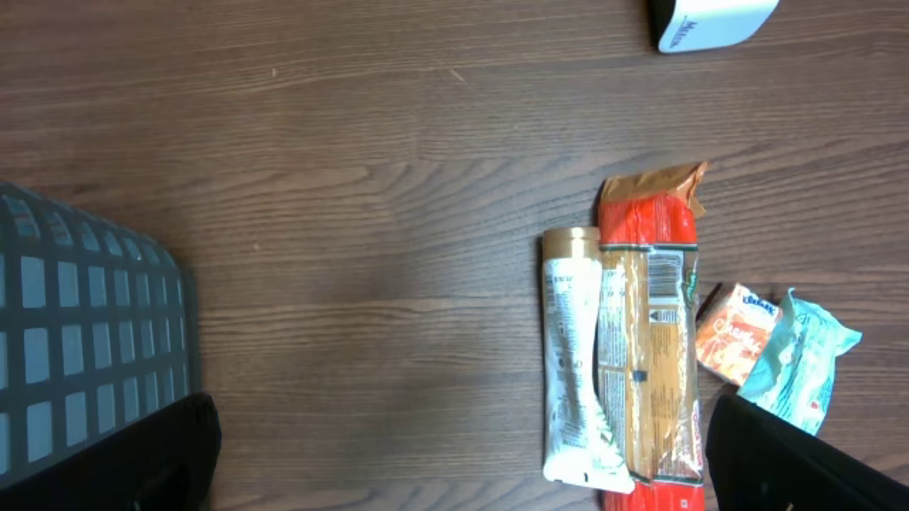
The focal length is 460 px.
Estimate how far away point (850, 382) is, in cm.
40.5
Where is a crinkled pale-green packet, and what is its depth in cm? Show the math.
Pixel: (787, 385)
Endpoints: (767, 345), (832, 377)
Size in the image = sqrt((832 - 767)^2 + (377 - 345)^2) = 72 px
Actual size ≈ 5.9 cm
Distance from the camera = focal length * actual size / size in the image = 460 * 5.9 / 72 = 37.7 cm
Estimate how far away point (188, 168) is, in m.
0.43
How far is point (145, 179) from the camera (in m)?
0.42
